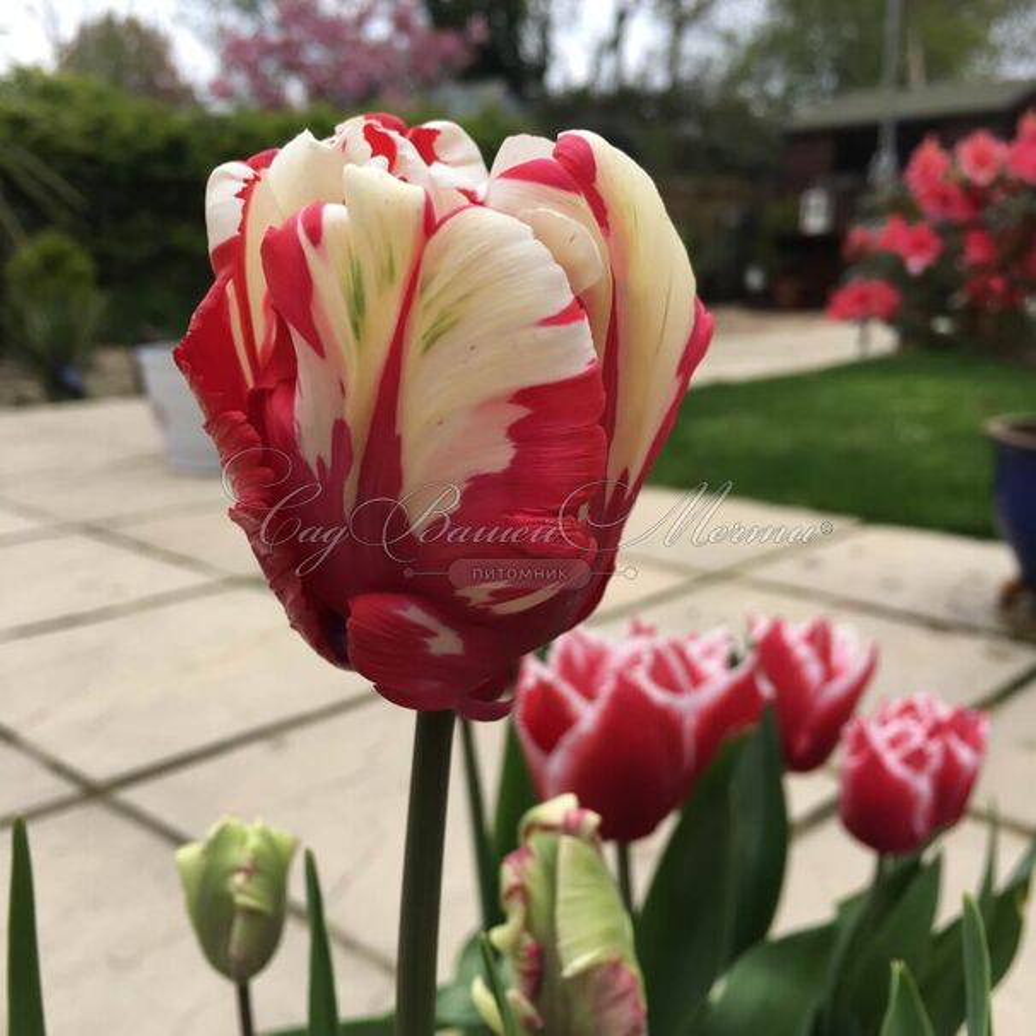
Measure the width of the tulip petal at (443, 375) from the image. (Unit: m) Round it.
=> 0.05 m
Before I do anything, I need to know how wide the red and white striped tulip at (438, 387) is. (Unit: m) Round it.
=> 0.08 m
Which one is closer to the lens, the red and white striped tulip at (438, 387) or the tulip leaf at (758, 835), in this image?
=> the red and white striped tulip
